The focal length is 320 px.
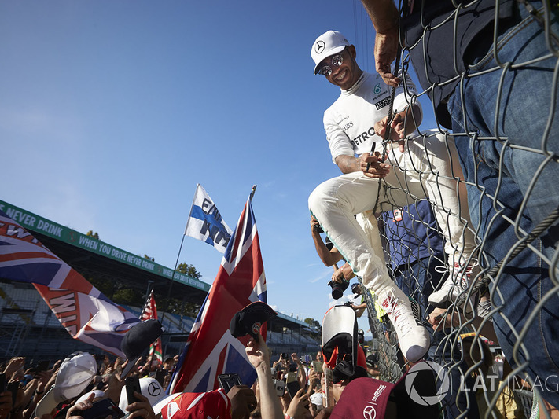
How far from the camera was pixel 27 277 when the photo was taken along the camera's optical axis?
18.6ft

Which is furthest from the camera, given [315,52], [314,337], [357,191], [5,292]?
[314,337]

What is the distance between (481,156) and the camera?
3.19ft

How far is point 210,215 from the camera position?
8.89 meters

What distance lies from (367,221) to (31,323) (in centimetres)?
1883

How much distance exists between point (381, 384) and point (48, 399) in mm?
2825

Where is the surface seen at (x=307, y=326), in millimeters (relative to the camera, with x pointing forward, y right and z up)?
(33885, 3008, -12387)

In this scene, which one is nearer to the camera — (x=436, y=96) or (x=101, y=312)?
(x=436, y=96)

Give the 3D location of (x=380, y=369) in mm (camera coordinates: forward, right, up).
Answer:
(3297, 1046, -1653)

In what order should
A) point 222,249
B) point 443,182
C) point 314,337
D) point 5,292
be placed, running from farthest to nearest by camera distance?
point 314,337
point 5,292
point 222,249
point 443,182

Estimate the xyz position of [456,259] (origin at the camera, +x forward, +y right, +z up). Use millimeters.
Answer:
(1627, 901, -256)

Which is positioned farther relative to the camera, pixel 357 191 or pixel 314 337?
pixel 314 337

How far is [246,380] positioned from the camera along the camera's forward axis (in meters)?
3.42

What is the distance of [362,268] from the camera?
1773 mm

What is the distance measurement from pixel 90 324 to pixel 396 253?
612 centimetres

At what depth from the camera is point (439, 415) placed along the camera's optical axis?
123 centimetres

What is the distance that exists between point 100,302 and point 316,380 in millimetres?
4838

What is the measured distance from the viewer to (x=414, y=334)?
1.45 m

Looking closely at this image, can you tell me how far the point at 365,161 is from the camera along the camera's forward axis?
1686 mm

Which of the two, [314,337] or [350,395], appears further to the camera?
[314,337]

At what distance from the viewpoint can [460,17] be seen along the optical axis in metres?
0.93

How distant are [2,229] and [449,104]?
700 cm

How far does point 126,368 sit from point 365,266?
1.87 m
